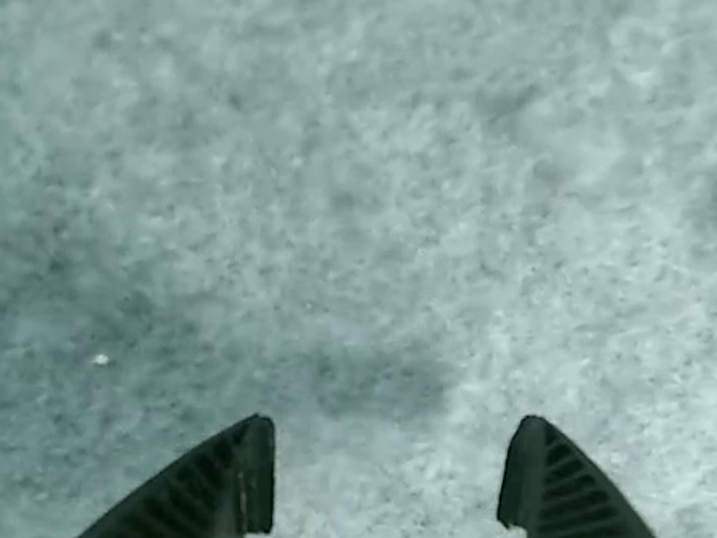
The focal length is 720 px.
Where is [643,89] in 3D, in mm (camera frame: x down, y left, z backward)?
(-32, -51, -135)

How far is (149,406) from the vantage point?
0.418 ft

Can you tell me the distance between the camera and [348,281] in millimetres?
131

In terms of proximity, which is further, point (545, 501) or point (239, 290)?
point (239, 290)

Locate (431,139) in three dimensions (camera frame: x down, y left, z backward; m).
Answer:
(-0.023, -0.013, -0.130)

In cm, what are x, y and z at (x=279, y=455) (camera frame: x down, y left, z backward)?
(3.4, 1.5, -13.2)

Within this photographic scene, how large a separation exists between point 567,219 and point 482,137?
22mm

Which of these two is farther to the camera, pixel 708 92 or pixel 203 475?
pixel 708 92

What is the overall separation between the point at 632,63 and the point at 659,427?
69 millimetres

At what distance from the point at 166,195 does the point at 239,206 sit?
0.012 metres

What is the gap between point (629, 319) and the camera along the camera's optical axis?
14.0 centimetres

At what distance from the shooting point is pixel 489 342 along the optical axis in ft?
0.448

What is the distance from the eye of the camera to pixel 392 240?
0.131 m

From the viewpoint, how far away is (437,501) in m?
0.138

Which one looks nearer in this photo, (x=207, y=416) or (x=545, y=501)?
(x=545, y=501)

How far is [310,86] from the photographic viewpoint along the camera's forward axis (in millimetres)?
125

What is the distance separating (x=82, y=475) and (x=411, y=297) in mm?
68

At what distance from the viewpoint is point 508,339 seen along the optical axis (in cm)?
13.7

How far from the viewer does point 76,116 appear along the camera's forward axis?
119 mm

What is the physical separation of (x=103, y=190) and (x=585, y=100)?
86 mm

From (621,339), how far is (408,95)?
2.41 inches
